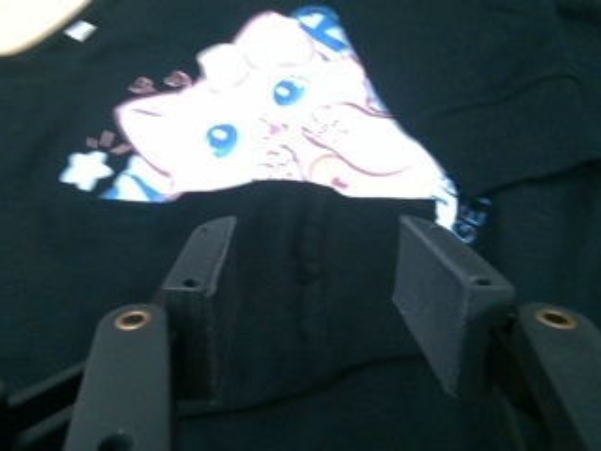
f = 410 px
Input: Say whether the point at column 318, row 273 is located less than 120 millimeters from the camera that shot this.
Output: No
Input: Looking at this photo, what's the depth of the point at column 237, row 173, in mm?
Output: 214 millimeters.
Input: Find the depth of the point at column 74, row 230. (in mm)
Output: About 210 millimeters.
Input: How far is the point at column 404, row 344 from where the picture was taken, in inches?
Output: 6.7 inches.
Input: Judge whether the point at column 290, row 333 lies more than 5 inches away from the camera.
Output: Yes
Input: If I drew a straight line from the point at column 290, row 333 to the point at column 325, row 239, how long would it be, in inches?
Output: That's roughly 1.8 inches.
